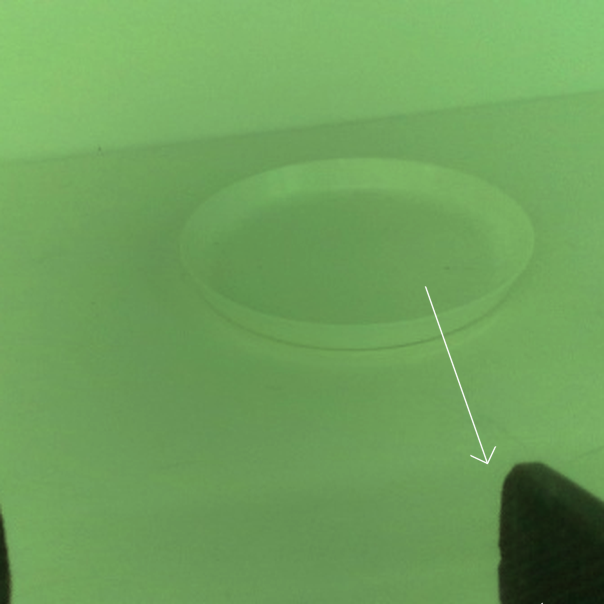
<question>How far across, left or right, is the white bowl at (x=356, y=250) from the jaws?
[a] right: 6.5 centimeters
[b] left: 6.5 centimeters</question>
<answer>[a] right: 6.5 centimeters</answer>
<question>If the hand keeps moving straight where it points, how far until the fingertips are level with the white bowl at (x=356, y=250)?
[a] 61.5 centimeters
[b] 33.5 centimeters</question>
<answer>[b] 33.5 centimeters</answer>
